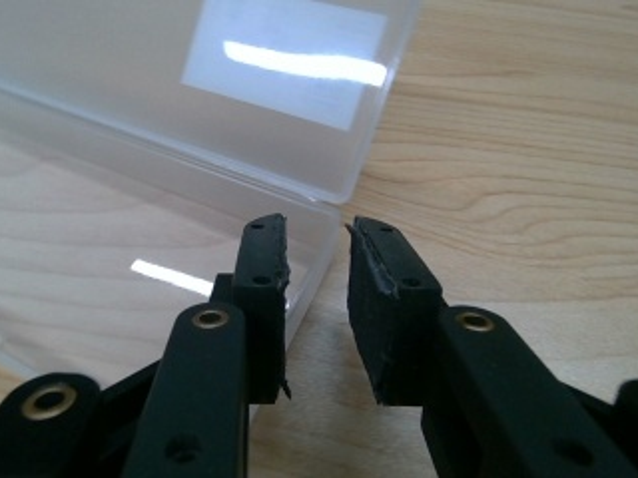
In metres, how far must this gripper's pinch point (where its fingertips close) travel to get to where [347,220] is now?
0.021

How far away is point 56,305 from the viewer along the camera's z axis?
11.9cm

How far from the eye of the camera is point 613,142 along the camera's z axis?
0.528 ft

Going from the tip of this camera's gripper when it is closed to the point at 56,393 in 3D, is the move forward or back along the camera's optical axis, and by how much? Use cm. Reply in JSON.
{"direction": "back", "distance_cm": 5.7}

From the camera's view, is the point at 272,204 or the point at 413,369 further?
the point at 272,204

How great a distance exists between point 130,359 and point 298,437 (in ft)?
0.150

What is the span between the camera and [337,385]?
110 millimetres

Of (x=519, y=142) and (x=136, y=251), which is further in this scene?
(x=519, y=142)

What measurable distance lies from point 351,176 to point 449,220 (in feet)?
0.110

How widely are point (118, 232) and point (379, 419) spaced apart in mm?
95

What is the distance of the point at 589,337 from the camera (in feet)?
0.392

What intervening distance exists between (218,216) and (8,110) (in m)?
0.109

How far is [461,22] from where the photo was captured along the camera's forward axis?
0.665 ft

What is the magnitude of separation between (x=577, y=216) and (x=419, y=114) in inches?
2.51

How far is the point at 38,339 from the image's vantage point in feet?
0.370

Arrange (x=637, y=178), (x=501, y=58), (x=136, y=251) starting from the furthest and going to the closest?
(x=501, y=58) > (x=637, y=178) > (x=136, y=251)

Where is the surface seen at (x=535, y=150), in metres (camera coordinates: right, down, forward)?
(0.075, -0.031, 0.158)

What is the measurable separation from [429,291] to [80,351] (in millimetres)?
94

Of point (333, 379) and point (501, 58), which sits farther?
point (501, 58)

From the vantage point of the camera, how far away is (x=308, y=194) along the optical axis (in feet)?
0.437

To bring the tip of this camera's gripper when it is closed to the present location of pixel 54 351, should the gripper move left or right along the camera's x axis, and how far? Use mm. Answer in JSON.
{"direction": "left", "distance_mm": 69}

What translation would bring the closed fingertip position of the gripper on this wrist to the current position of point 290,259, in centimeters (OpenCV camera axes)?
(-0.7, -0.1, 0.3)

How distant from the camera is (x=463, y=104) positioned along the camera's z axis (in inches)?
6.71

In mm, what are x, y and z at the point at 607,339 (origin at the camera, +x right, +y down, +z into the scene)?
(75, 26, 119)

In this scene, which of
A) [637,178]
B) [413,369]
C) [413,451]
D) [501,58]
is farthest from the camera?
[501,58]

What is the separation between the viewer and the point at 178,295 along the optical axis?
0.119 meters

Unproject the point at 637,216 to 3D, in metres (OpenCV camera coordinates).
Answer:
(0.098, -0.007, 0.142)
